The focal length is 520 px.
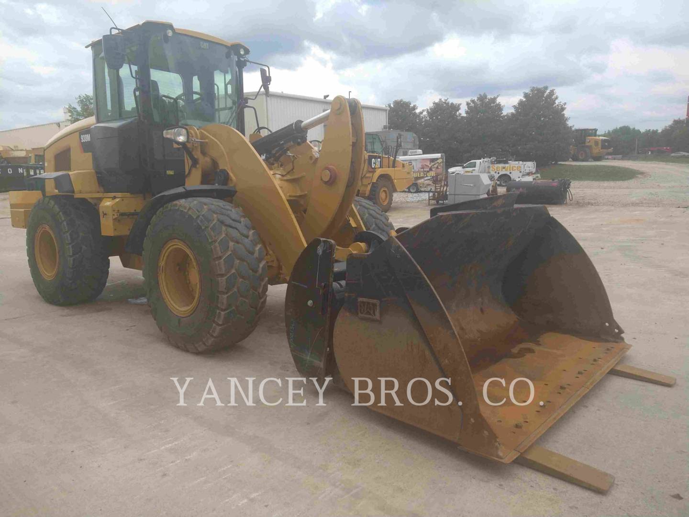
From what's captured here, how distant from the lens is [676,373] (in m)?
3.66

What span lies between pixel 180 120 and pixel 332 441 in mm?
3592

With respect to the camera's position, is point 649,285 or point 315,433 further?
point 649,285

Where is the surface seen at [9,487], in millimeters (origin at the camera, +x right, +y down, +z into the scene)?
(-1592, 1087, 2453)

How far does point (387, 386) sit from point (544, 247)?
189cm

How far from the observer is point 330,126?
3996mm

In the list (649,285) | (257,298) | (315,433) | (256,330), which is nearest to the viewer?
(315,433)

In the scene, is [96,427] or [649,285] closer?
[96,427]

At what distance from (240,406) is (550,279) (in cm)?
247

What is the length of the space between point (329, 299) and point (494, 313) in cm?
146

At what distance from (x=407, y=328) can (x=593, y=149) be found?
52.5 metres

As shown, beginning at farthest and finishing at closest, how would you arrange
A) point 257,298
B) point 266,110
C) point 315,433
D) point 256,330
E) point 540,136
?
point 540,136, point 266,110, point 256,330, point 257,298, point 315,433

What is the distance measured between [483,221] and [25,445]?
9.95 ft

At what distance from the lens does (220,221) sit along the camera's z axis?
12.5ft

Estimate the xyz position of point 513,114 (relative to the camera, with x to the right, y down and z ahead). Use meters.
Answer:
(13.77, -11.74, 42.19)

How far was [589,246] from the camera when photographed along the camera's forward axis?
930cm

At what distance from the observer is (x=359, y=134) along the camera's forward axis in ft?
12.9

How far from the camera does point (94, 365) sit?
4012mm

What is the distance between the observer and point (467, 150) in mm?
43500

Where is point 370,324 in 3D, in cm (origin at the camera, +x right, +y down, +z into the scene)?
(15, 37, 288)

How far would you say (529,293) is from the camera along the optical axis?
160 inches

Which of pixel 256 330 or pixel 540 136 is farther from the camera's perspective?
pixel 540 136

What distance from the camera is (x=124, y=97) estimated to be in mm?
5195
